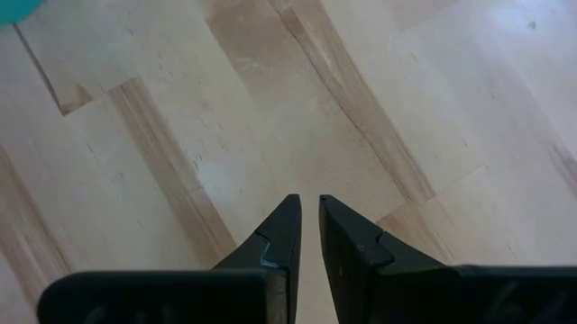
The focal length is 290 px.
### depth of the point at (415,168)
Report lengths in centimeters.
Roughly 15.2 centimeters

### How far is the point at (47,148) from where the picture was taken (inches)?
Roughly 5.8 inches

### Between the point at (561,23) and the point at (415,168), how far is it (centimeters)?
Roughly 11.8 centimeters

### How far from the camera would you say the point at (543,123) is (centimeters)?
Roughly 15.7 centimeters

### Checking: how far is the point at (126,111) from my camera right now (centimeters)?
Roughly 15.0 centimeters

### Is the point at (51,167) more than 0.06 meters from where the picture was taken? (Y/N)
Y

